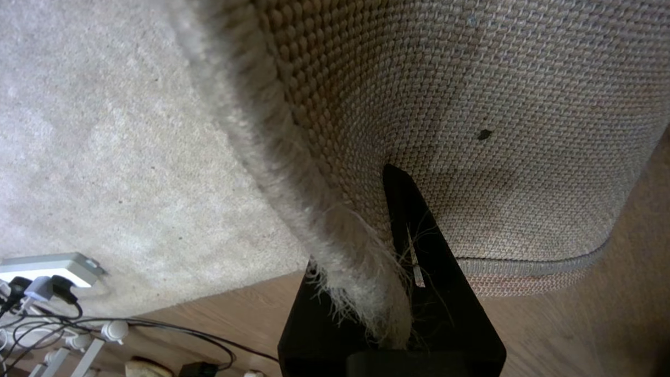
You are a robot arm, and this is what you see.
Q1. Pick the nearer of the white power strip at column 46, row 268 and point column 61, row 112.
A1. Point column 61, row 112

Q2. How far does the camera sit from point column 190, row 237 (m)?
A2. 0.47 m

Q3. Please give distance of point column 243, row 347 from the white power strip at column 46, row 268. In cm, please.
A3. 40 cm

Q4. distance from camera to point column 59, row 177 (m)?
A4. 0.42 m

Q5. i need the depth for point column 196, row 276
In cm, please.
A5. 55 cm

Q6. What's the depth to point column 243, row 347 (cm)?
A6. 77 cm

